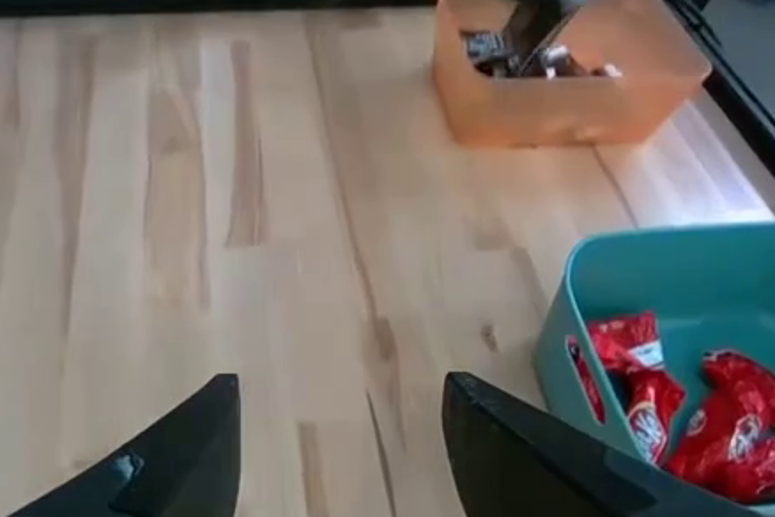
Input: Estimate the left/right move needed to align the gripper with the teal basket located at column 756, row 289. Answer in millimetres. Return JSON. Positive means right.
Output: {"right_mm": 270}
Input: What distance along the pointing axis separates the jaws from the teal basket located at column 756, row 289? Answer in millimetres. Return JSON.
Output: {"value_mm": 239}
